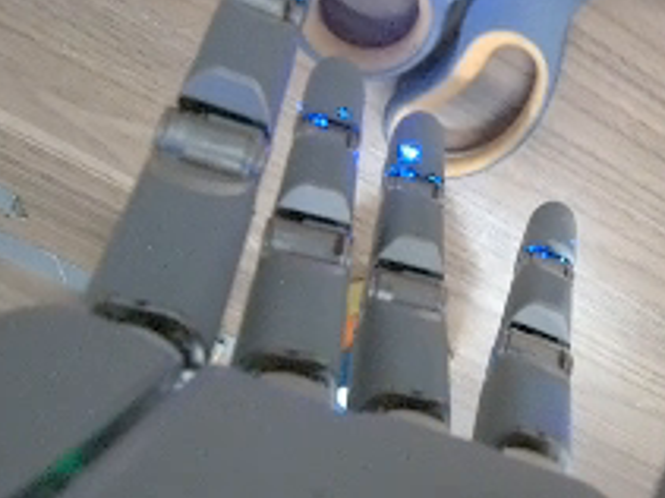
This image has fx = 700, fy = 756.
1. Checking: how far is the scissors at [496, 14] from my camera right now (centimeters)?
20.8 centimeters.
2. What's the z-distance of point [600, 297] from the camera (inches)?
11.4 inches.
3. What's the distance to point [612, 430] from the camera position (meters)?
0.360 meters.
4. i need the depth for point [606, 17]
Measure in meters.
0.203 meters.
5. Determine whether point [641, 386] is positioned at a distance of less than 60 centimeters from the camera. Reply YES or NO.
YES.
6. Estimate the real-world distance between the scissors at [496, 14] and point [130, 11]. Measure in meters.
0.130 meters.
